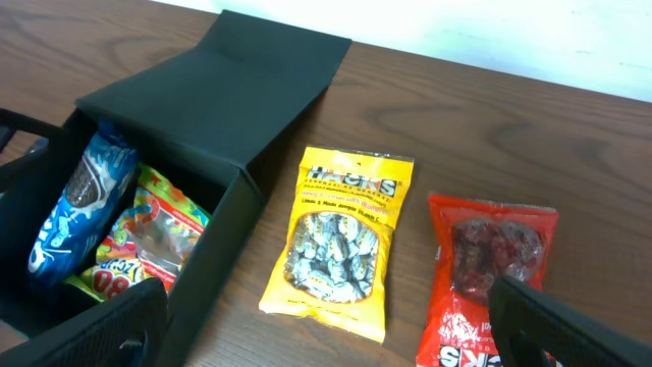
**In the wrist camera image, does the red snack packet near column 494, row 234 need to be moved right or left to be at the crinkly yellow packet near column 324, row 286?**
Left.

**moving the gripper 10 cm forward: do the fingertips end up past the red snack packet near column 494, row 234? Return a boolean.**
False

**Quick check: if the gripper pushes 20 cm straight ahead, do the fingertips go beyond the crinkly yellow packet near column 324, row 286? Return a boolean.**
True

